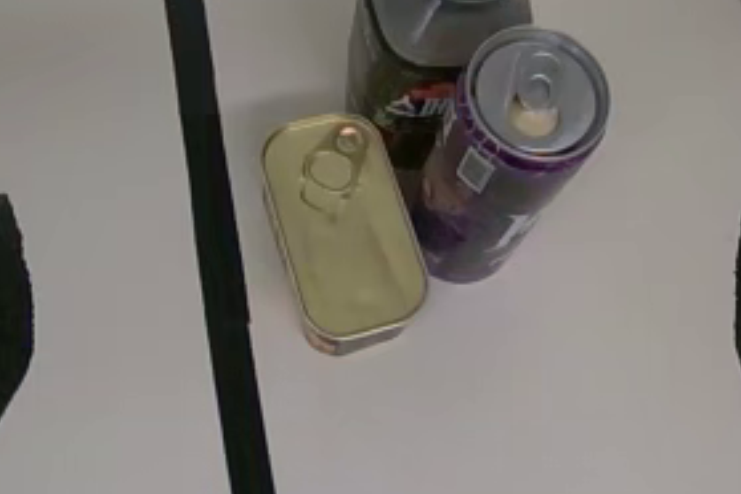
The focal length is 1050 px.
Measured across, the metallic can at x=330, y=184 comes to 2.2 inches.
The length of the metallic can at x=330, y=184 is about 4.1 inches.
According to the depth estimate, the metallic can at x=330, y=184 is 18.3 inches from the camera.
